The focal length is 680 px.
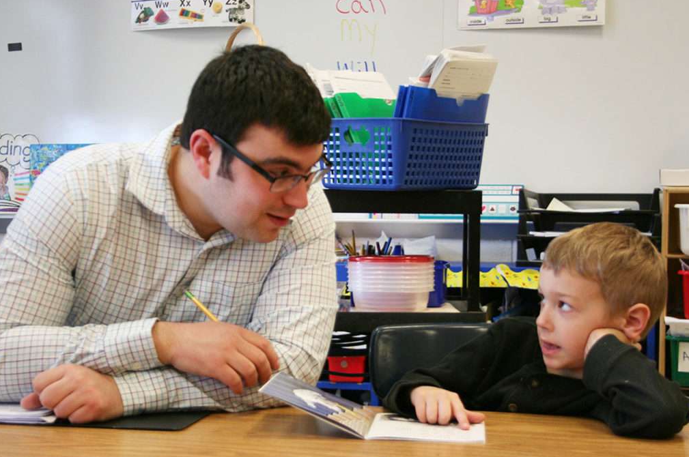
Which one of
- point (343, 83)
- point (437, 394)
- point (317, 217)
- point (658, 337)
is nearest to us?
point (437, 394)

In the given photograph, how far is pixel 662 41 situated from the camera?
10.6 ft

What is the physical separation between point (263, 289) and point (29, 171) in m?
3.07

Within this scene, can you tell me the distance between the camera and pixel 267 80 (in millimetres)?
1036

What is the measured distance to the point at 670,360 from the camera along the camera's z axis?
289 cm

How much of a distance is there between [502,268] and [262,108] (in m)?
2.11

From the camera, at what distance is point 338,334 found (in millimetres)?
2394

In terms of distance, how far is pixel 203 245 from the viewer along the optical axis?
1138 millimetres

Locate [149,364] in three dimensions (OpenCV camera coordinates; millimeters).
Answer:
(-289, 202, 1004)

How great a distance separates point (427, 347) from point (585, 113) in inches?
94.4

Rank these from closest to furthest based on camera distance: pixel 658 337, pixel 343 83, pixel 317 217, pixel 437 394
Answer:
pixel 437 394, pixel 317 217, pixel 343 83, pixel 658 337

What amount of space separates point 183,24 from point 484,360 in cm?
298

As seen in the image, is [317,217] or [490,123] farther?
[490,123]

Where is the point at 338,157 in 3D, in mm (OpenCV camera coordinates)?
(-15, -169, 1621)

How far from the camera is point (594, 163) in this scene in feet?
10.8

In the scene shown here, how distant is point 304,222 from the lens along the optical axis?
119cm

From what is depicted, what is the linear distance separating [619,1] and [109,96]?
267cm

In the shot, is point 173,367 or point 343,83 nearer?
point 173,367

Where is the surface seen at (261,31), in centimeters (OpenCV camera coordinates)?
(-44, -105, 358)

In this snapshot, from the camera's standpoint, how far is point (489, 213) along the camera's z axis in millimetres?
3287

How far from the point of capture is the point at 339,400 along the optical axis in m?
1.00

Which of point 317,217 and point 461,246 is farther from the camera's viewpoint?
point 461,246

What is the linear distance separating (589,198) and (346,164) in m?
1.96
